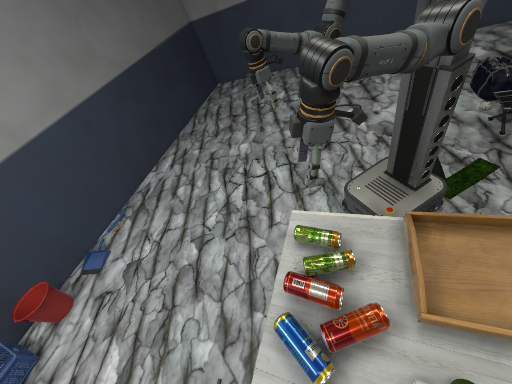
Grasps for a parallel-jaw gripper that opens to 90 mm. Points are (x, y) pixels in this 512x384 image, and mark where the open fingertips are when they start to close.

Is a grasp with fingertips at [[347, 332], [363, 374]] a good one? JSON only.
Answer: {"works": false, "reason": "finger_hits_object"}

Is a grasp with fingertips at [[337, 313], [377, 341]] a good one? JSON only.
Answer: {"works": true}

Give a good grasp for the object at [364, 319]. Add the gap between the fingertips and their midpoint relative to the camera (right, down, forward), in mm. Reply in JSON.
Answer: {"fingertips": [[344, 310], [367, 345]], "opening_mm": 77, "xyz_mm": [223, 305, 495]}

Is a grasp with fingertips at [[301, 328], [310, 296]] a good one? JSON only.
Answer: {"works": false, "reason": "finger_hits_object"}

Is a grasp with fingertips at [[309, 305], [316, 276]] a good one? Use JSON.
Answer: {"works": true}

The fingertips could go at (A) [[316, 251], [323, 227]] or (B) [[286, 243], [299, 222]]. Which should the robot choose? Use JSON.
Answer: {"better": "A", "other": "slips"}

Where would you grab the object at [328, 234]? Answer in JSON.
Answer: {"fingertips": [[313, 251], [320, 227]]}

